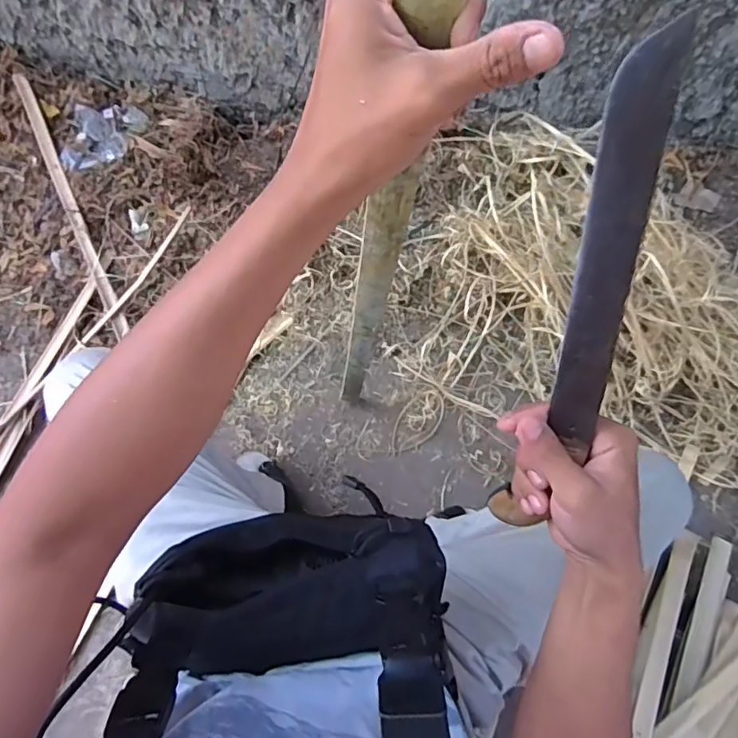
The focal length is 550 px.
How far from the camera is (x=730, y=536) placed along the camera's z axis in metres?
0.937

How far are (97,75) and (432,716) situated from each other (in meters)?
1.289

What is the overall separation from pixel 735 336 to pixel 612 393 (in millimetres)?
210

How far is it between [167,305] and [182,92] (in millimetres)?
1037

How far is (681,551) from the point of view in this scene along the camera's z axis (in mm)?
818

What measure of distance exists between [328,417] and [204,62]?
0.732 m

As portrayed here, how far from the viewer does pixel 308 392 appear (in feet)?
3.326

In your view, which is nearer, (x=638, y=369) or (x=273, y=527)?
(x=273, y=527)

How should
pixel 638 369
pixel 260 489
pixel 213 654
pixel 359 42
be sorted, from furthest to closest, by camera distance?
pixel 638 369, pixel 260 489, pixel 213 654, pixel 359 42

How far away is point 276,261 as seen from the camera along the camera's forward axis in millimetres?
285

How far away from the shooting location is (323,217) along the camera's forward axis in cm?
27.9

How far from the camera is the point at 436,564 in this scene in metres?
0.419

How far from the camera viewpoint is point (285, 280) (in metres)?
0.301

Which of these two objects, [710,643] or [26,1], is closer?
[710,643]

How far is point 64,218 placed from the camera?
3.393 ft

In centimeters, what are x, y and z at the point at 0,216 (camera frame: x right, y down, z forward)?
(-69.4, -28.7, 103.7)

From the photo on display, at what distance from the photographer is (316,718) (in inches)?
15.96

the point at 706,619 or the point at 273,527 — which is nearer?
the point at 273,527

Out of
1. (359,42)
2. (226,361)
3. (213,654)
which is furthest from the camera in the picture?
(213,654)

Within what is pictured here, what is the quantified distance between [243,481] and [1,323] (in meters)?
0.615

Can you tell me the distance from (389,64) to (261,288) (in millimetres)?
122

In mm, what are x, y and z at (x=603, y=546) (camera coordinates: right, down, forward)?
(151, 114, 355)

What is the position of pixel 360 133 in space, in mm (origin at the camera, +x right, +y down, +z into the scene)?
(-4, -108, 253)
